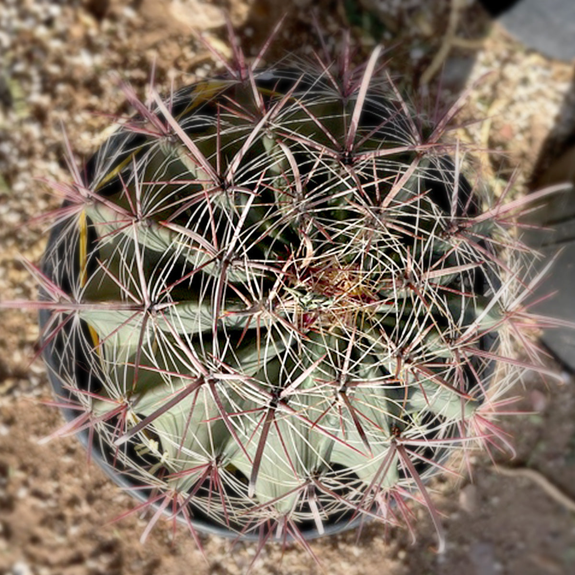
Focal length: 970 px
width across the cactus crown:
270mm
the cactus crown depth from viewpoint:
498mm
